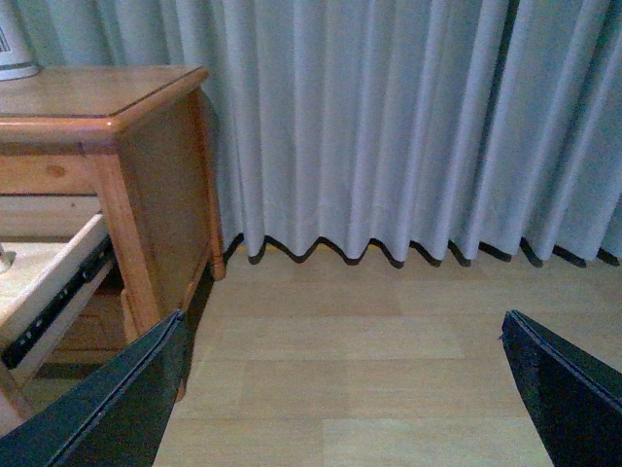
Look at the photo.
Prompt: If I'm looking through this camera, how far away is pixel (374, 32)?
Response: 754 mm

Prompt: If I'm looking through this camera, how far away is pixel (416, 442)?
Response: 631 mm

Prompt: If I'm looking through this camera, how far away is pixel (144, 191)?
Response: 516 mm

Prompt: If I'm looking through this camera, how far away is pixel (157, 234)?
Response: 560 mm

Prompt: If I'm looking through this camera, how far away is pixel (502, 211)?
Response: 1014 mm

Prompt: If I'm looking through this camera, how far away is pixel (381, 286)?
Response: 983 mm

